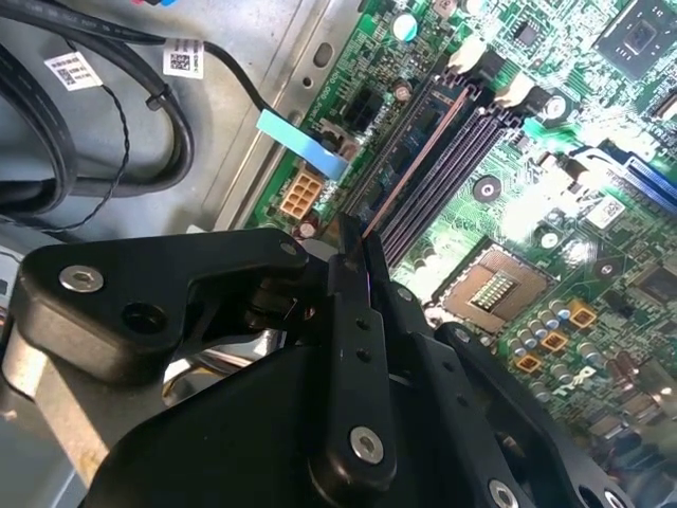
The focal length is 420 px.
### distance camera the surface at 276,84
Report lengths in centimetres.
About 17.0 centimetres.

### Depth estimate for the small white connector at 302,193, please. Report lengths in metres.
About 0.167 metres.

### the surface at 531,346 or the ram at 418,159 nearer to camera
The ram at 418,159.

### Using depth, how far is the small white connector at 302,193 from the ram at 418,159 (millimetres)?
About 48 millimetres.

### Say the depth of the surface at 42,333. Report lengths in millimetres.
About 66 millimetres.

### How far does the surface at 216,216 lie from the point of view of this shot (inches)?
About 7.9 inches.

